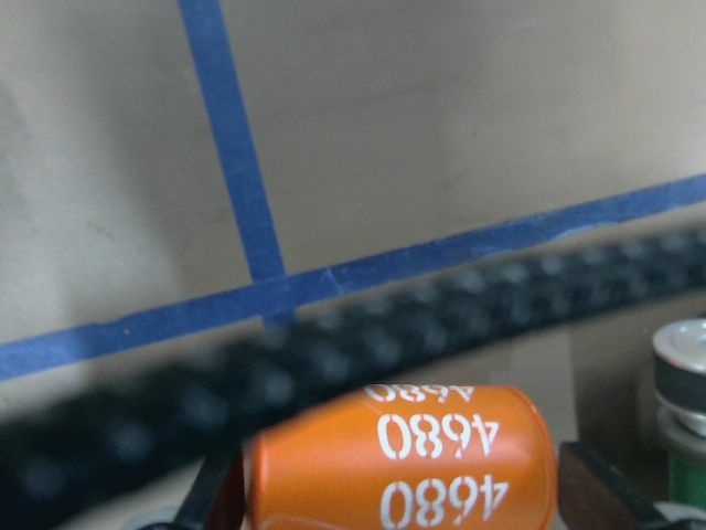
Is the orange cylinder less than 0.7 in away from the gripper tips or not? Yes or no? -> No
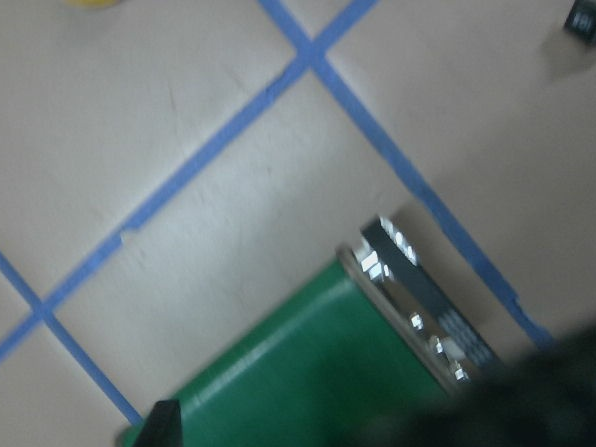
Is the black-bodied switch less than 21 in away from the gripper tips or not? Yes or no? -> Yes
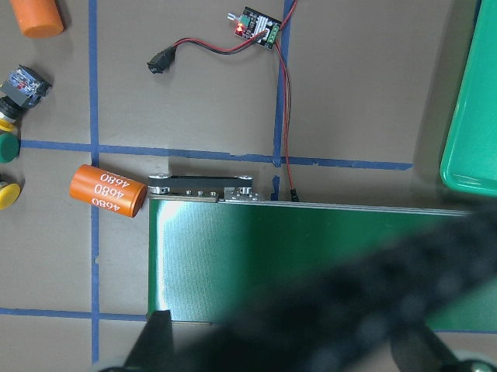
Is the green button at (x=9, y=143) less than 9.5 in away from the gripper tips or not? Yes or no? -> No
